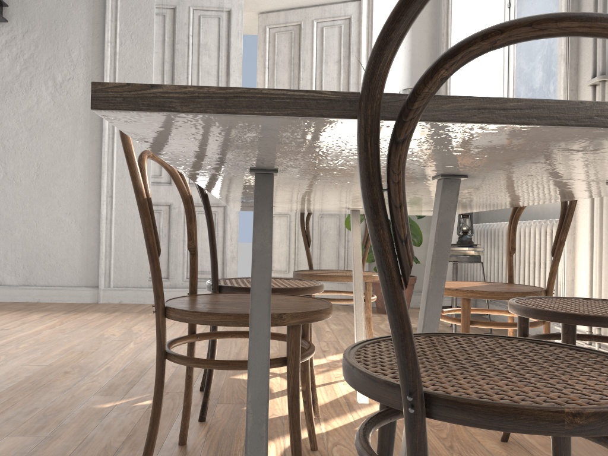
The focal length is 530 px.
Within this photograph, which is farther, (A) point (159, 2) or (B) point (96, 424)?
(A) point (159, 2)

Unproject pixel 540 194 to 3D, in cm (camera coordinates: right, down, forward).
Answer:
(64, -10, 142)

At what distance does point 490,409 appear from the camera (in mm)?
556

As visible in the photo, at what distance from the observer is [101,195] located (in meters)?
4.61

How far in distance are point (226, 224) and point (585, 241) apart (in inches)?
119

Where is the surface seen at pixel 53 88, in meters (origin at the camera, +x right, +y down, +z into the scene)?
(-2.21, -1.27, 4.64)

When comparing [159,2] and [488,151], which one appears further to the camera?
[159,2]

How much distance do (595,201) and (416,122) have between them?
2.26m

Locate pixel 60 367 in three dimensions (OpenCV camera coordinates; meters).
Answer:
(-1.11, 0.62, 2.41)

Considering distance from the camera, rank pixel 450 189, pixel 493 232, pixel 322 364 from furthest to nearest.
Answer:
pixel 493 232 → pixel 322 364 → pixel 450 189

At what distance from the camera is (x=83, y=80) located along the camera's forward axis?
4661 millimetres

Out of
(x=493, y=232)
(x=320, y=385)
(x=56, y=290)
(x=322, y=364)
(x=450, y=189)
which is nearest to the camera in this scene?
(x=450, y=189)

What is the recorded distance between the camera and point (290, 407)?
1.20 m

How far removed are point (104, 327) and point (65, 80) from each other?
7.99 feet

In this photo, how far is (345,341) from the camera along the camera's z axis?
3170mm

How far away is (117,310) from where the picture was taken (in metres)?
4.20

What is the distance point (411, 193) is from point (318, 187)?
287mm

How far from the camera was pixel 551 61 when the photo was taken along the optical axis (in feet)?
12.5

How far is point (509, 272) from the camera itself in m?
2.17

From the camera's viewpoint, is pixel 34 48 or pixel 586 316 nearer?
pixel 586 316

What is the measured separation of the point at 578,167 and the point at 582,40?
6.76 feet

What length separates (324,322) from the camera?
386cm

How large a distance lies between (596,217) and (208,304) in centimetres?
195
